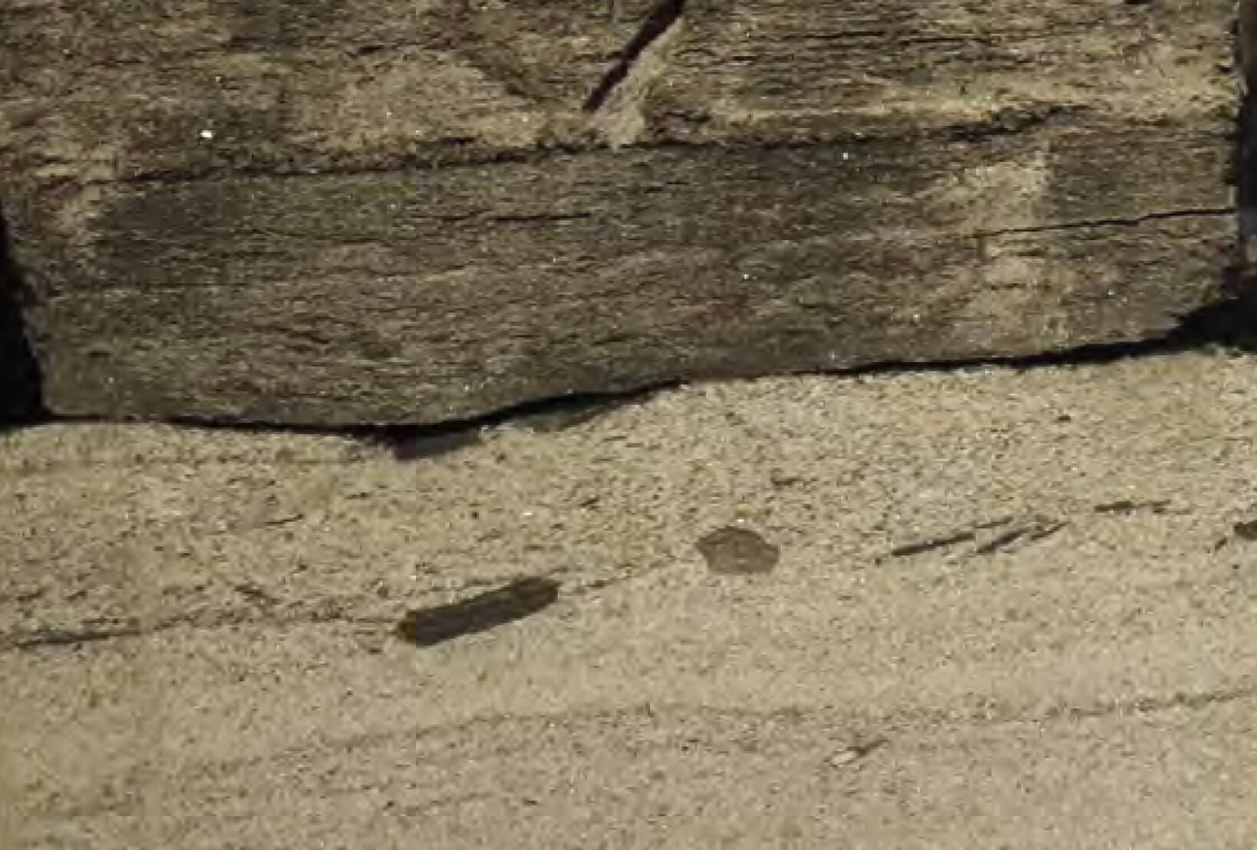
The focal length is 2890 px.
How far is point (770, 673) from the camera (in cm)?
70.2
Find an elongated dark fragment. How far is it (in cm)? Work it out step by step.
Position in the image: (478, 611)
Endpoints: (397, 635), (557, 588)
Span in the image = sqrt((557 - 397)^2 + (635 - 588)^2) = 167 px
Physical span: about 4.0 cm
Distance from the camera = focal length * physical span / span in the image = 2890 * 4.0 / 167 = 69.2 cm
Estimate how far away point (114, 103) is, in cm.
65.3
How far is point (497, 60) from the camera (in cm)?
65.4
